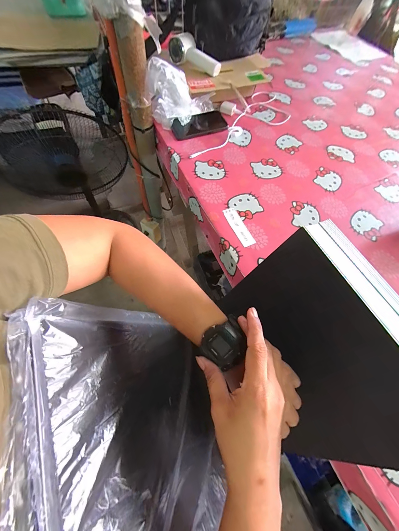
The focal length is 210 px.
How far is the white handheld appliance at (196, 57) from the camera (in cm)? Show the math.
Endpoints: (172, 36), (214, 77)
True size ≈ 17.3 cm
Apparent size = √((214 - 172)² + (77 - 36)²) = 59 px
Distance from the camera = focal length · true size / apparent size = 210 · 17.3 / 59 = 61.6 cm
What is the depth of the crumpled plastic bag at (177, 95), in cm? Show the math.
Endpoints: (151, 57), (211, 111)
True size ≈ 21.8 cm
Apparent size = √((211 - 151)² + (111 - 57)²) = 81 px
Distance from the camera = focal length · true size / apparent size = 210 · 21.8 / 81 = 56.5 cm
